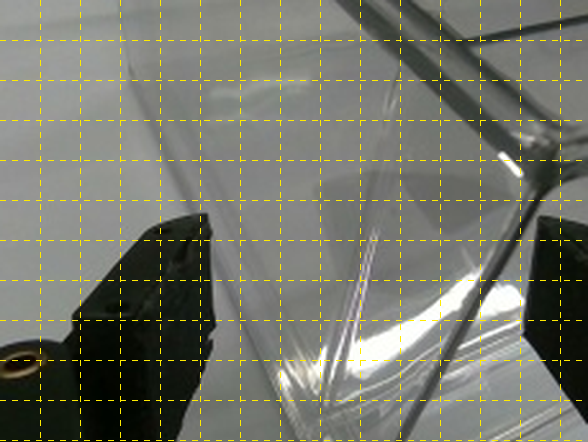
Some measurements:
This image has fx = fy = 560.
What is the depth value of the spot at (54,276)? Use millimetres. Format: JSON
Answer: {"answer_mm": 163}
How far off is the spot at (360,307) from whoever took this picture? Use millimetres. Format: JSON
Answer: {"answer_mm": 86}
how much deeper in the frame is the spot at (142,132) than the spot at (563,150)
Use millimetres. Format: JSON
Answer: {"answer_mm": 167}
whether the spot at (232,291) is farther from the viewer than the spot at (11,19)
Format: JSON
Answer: {"answer": false}
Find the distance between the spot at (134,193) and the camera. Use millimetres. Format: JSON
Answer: {"answer_mm": 187}
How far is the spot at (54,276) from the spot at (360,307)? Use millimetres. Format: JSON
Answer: {"answer_mm": 111}
